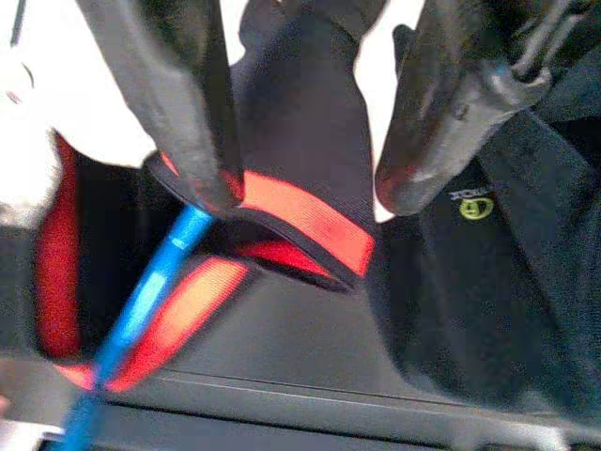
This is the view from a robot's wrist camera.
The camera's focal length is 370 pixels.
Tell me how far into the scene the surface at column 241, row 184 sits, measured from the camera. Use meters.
It's about 0.097 meters away.
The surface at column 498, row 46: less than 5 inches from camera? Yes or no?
yes
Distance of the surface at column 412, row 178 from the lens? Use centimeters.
The camera is 8.1 centimeters from the surface at column 412, row 178.
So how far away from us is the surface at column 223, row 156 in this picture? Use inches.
The surface at column 223, row 156 sits about 3.1 inches away.
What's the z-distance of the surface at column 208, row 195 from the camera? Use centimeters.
Approximately 8.8 centimeters.
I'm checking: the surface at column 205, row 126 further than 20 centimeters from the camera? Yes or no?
no
